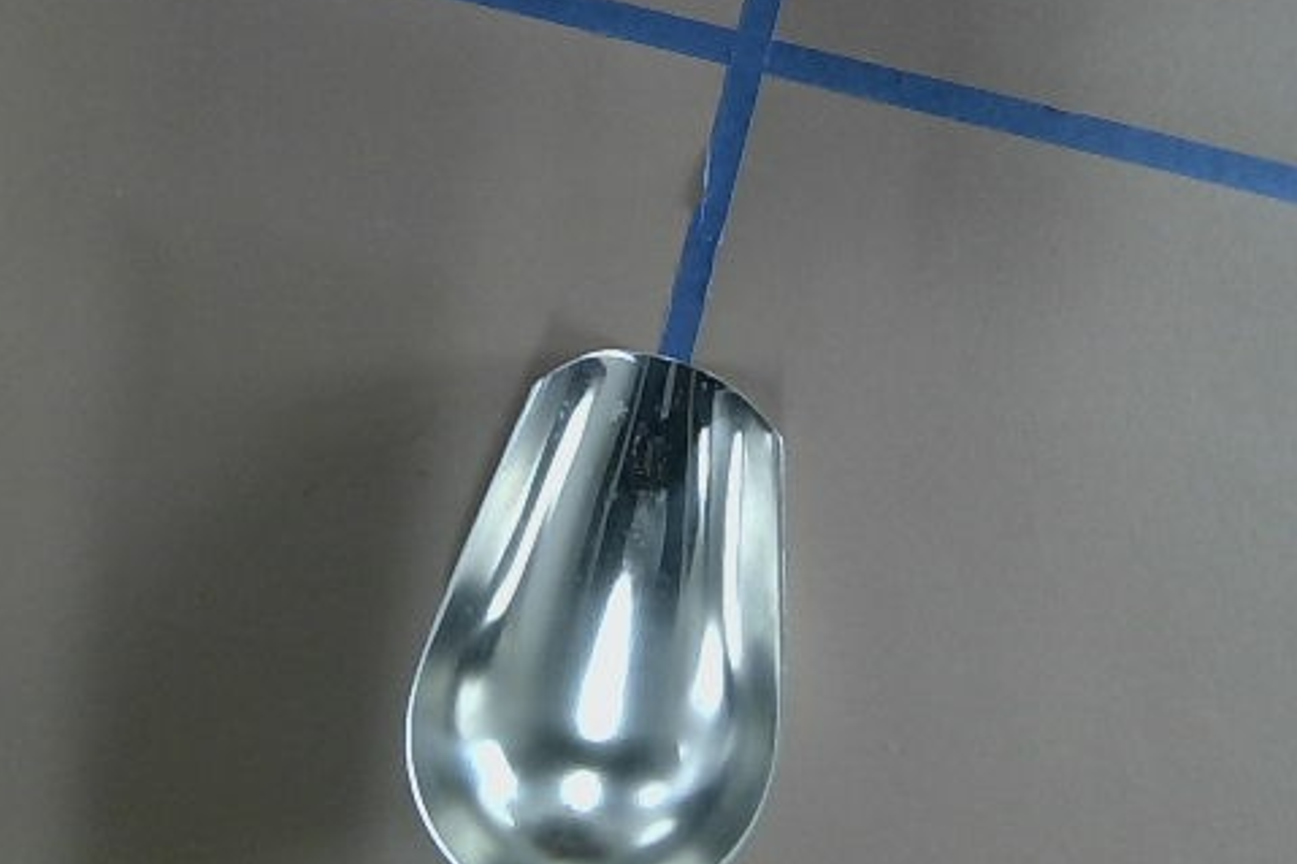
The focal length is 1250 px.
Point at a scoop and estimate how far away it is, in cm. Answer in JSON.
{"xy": [597, 683], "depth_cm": 33.4}
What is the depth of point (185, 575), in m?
0.359
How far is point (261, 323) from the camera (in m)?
0.354
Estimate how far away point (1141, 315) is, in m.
0.357
